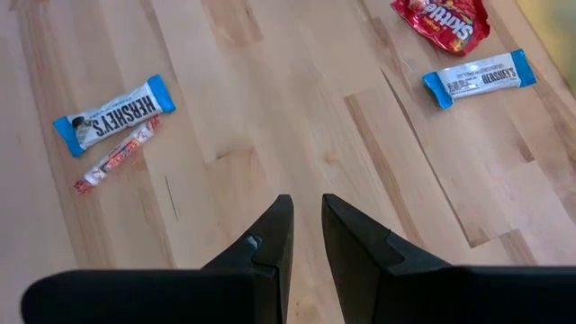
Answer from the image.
Ignoring left-right and up-down, how far ahead of the fingers along the tool axis is the red packet at <448, 21> in cm? Looks like 19.8 cm.
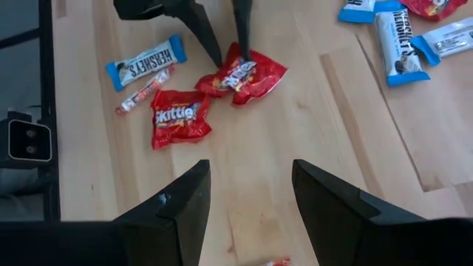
Ignoring left-right and up-down, how far ahead of the fingers along the tool axis is the packet at <126, 70> in cm? Looks like 18.8 cm.
